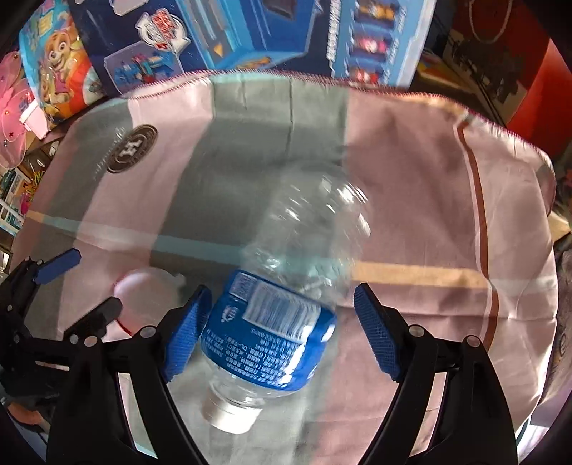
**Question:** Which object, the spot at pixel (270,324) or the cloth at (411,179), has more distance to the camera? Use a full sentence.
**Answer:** Of the spot at pixel (270,324) and the cloth at (411,179), the camera is farther from the cloth at (411,179).

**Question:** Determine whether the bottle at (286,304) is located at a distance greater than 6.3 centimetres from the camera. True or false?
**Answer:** True

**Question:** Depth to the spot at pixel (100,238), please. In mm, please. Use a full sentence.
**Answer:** The spot at pixel (100,238) sits 170 millimetres from the camera.

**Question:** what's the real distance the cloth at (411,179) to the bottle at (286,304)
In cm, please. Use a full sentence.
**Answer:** distance from the cloth at (411,179) to the bottle at (286,304) is roughly 16.3 centimetres

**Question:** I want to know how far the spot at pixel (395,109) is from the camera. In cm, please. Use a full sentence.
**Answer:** The spot at pixel (395,109) appears at a camera distance of 18.4 centimetres.

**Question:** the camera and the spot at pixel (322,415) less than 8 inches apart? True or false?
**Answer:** True

